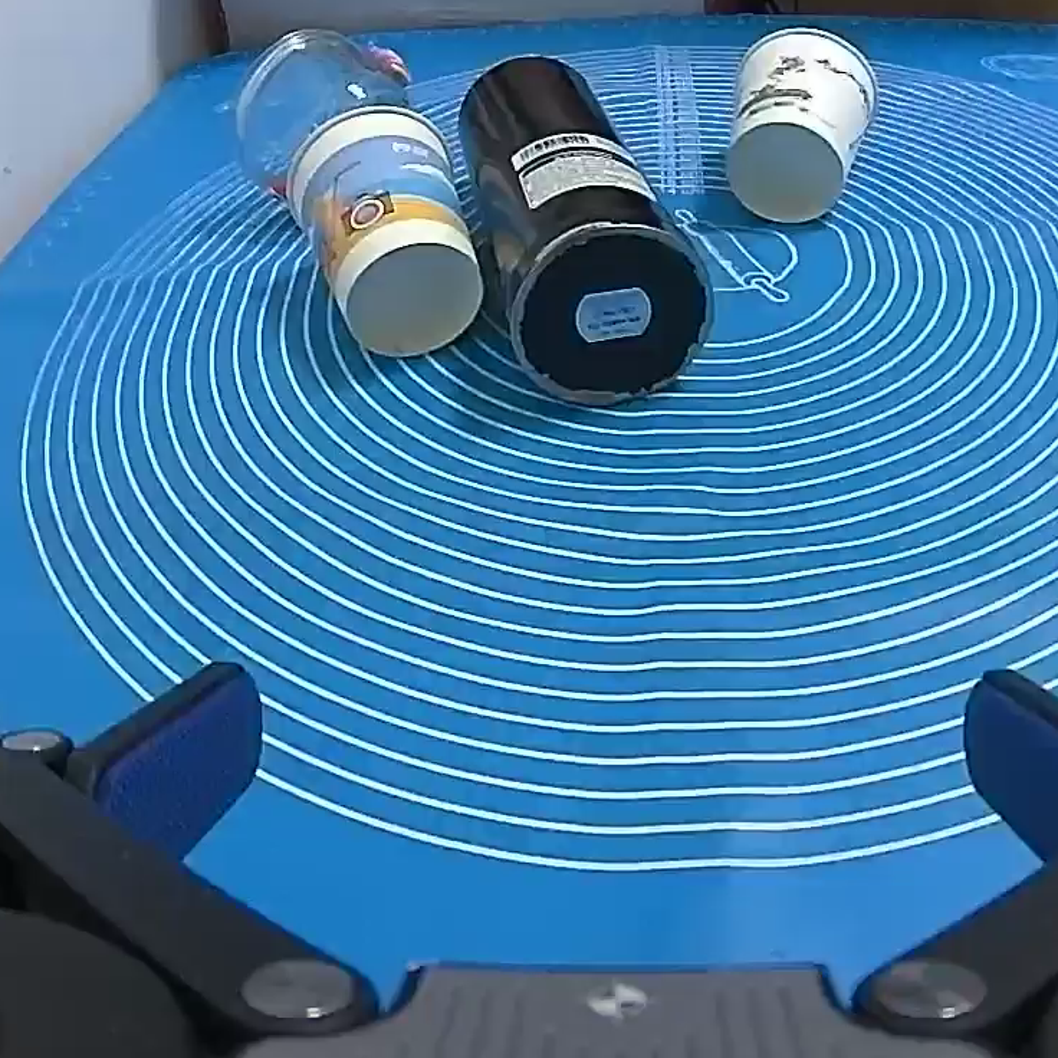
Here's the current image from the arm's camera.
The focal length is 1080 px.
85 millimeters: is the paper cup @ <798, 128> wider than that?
No.

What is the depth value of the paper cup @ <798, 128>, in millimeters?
Close to 436 millimeters.

